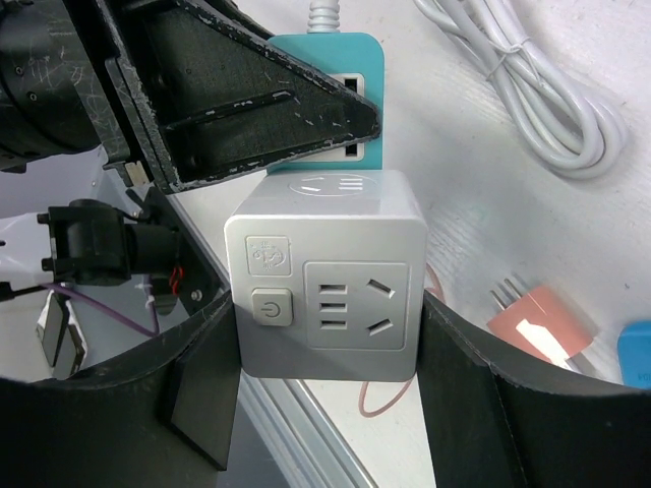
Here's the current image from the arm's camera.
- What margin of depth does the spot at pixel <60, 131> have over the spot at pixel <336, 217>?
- 0.051 m.
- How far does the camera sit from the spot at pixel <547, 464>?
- 0.059 m.
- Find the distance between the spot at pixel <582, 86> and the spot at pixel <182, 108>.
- 0.228 m.
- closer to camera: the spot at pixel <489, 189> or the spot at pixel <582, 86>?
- The spot at pixel <582, 86>.
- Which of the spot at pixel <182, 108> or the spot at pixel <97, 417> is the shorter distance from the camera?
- The spot at pixel <97, 417>.
